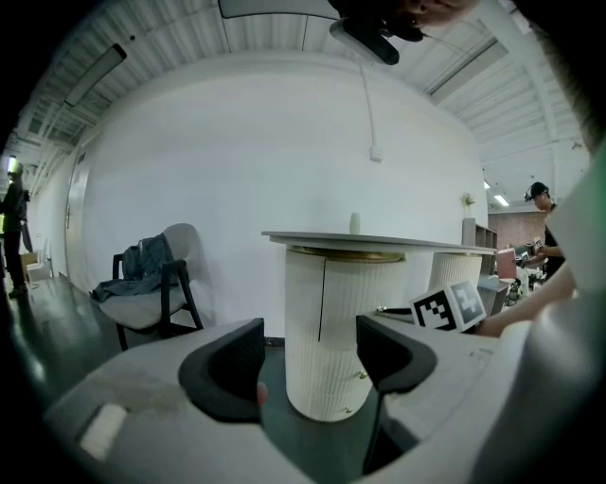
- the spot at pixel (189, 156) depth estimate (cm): 68
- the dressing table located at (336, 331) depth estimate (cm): 31
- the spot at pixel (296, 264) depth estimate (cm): 36
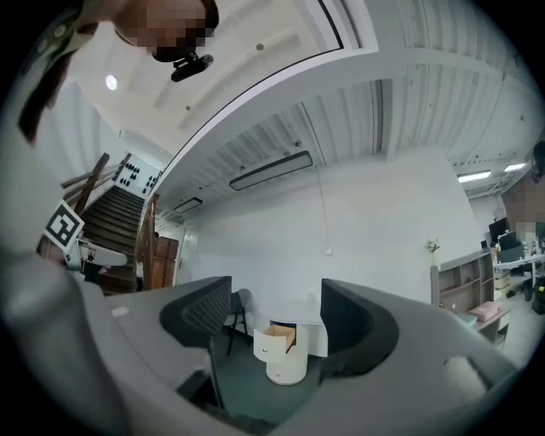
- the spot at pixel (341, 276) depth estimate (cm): 121
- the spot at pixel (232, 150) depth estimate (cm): 157
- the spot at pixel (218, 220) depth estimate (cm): 271
